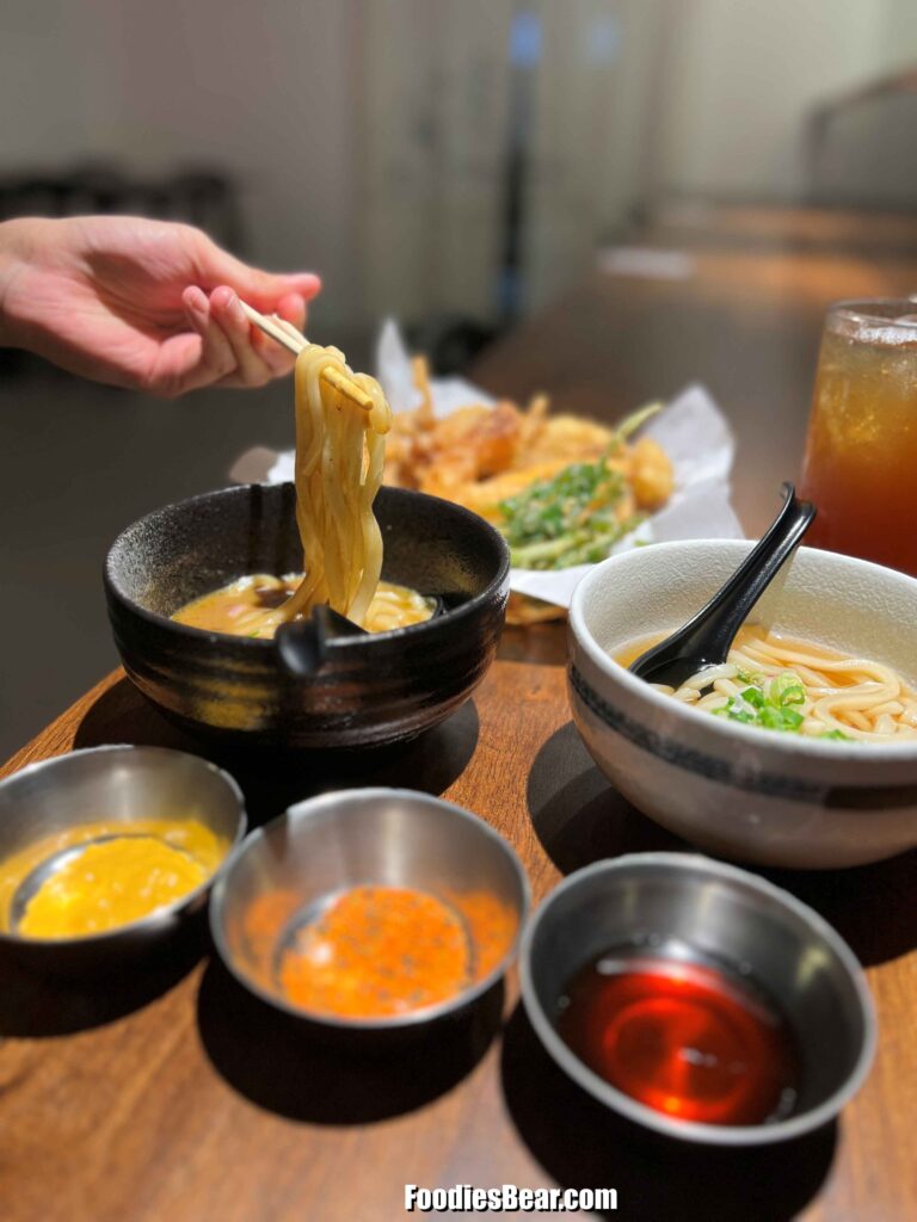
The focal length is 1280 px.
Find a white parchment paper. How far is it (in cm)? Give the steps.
Location: (672, 433)
Opposite edges: (281, 455), (727, 495)
Apparent size = √((727 - 281)² + (495 - 455)²) = 448 px
Physical size ≈ 26.3 cm
Depth = focal length × physical size / apparent size = 1280 × 26.3 / 448 = 75.1 cm
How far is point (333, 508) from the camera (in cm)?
49.1
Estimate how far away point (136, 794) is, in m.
0.41
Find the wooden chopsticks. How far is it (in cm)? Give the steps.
Location: (297, 347)
Opposite edges: (240, 301), (371, 406)
Apparent size = √((371 - 240)² + (406 - 301)²) = 168 px
Physical size ≈ 6.6 cm
Depth = focal length × physical size / apparent size = 1280 × 6.6 / 168 = 50.3 cm
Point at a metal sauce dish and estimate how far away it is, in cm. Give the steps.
Location: (725, 940)
Opposite edges: (542, 905), (874, 1049)
Apparent size = √((874 - 542)² + (1049 - 905)²) = 362 px
Physical size ≈ 10.2 cm
Depth = focal length × physical size / apparent size = 1280 × 10.2 / 362 = 36.1 cm
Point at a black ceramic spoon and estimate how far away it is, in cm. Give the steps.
Location: (727, 603)
Opposite edges: (659, 680), (811, 503)
Apparent size = √((811 - 659)² + (680 - 503)²) = 233 px
Physical size ≈ 8.5 cm
Depth = focal length × physical size / apparent size = 1280 × 8.5 / 233 = 46.7 cm
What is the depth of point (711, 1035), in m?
0.35
